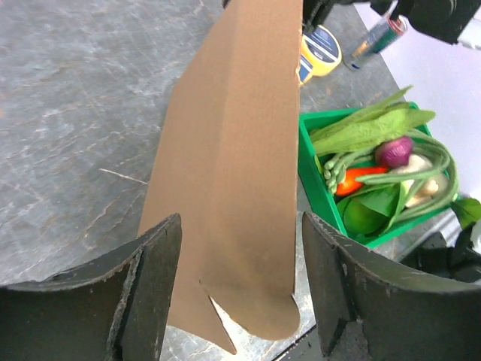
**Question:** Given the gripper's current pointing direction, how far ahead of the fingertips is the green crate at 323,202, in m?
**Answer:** About 0.201 meters.

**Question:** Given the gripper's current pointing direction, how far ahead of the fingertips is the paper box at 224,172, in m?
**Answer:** About 0.040 meters.

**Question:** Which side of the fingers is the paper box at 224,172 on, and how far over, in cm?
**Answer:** 1.0 centimeters to the left.

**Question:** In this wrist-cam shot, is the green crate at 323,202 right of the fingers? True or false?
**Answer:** True.

